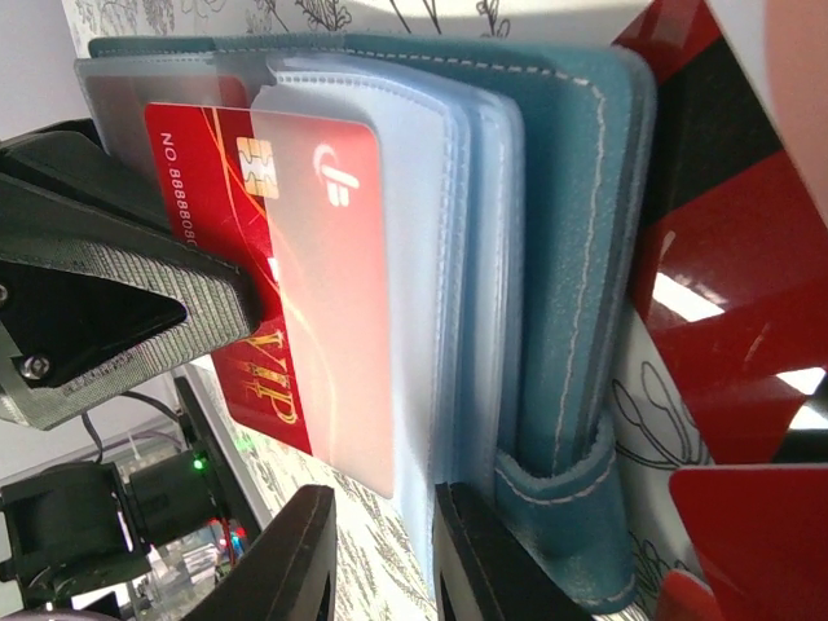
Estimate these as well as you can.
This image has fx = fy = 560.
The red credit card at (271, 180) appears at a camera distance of 102 mm.
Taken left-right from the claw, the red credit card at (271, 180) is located 23 mm to the left.
